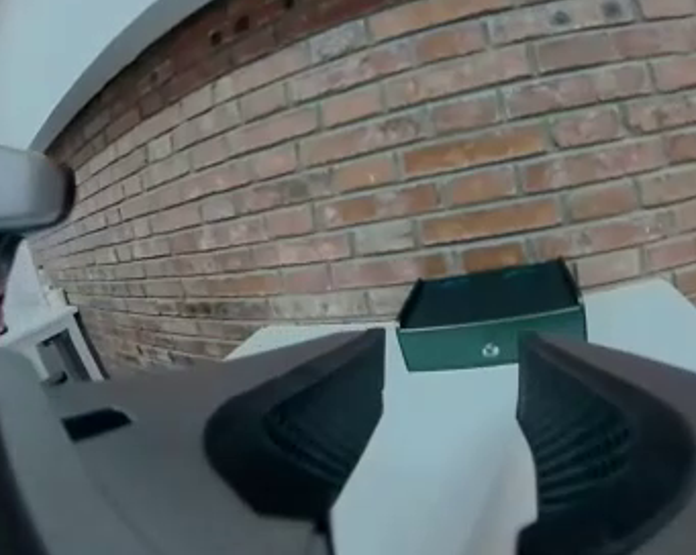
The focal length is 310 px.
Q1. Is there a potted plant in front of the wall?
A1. No, I don't see a potted plant there.

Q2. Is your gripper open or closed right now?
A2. It is open.

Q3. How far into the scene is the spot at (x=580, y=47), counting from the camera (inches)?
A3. Depth: 10.6 inches.

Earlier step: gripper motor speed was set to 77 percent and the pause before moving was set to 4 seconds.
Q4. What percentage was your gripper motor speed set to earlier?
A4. It was set to 77 percent.

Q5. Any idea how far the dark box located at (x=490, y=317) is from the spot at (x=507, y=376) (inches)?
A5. approx 3.0 inches

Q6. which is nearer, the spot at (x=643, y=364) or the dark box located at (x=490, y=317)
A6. That would be the spot at (x=643, y=364).

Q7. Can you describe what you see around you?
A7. A dark green open box or drawer with a small round silver knob on its front sits on a white surface. Behind it is a wall of reddish-brown brick with pale mortar. My dark gripper fingers are in the foreground, one on each side.

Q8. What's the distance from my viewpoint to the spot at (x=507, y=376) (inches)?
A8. Estimated at 14.1 inches.

